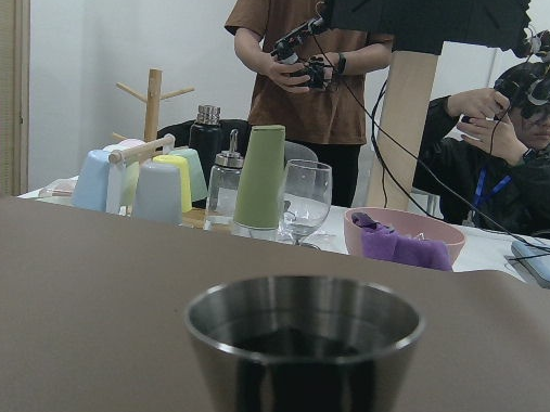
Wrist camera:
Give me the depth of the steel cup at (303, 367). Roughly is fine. 16 cm from the camera.
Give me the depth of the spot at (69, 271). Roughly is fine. 47 cm from the camera.
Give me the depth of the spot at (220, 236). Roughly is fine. 63 cm from the camera.
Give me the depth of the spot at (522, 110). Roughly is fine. 130 cm from the camera.
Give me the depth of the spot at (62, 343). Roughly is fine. 36 cm from the camera.
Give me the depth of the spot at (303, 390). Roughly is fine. 16 cm from the camera.
